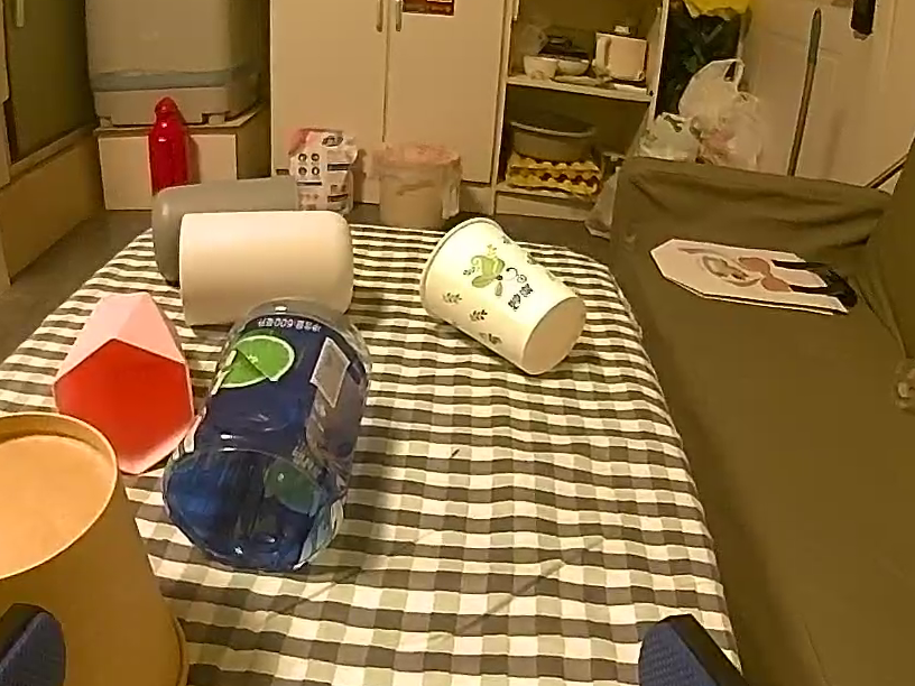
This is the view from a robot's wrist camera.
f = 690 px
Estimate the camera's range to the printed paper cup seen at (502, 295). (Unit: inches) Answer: 14.7 in
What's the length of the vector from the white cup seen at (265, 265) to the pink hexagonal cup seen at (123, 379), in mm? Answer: 134 mm
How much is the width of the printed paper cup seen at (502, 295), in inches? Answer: 2.2 in
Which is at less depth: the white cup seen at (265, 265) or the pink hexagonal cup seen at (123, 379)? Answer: The pink hexagonal cup
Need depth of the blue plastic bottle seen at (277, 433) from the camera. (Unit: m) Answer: 0.239 m
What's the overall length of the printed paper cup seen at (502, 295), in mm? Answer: 98 mm
